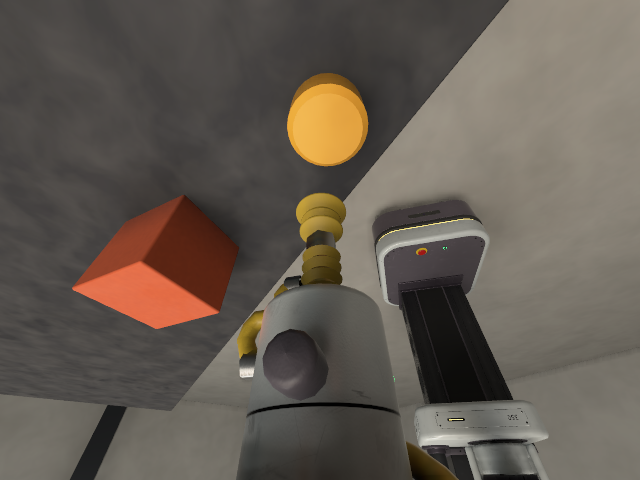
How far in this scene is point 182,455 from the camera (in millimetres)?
3844

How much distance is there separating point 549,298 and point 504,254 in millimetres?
784

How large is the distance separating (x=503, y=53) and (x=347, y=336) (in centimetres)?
112.6

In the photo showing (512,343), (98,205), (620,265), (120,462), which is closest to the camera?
(98,205)

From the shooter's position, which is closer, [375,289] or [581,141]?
[581,141]

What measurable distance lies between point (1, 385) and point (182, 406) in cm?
448.4

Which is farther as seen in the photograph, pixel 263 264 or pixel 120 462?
pixel 120 462

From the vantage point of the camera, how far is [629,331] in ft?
7.44

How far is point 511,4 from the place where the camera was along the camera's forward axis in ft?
2.35

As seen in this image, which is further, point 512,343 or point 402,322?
point 512,343

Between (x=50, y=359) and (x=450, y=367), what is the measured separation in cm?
125.5

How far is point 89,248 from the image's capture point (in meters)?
0.28

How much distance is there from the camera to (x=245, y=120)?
7.09 inches

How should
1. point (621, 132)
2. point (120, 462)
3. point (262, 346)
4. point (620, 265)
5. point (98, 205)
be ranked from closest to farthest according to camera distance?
point (262, 346)
point (98, 205)
point (621, 132)
point (620, 265)
point (120, 462)

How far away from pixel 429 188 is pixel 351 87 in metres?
1.14

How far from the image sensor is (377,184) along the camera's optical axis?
1.15 meters

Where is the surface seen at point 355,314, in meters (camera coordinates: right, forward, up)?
(0.010, 0.067, -0.020)

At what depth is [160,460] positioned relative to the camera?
3695mm

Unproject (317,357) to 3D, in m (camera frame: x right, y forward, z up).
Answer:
(0.000, 0.049, -0.023)

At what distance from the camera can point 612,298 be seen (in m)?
1.86

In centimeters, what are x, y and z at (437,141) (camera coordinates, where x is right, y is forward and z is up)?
(47.4, 100.6, 39.8)

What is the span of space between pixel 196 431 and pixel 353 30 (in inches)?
217.28

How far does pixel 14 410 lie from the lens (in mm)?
3294
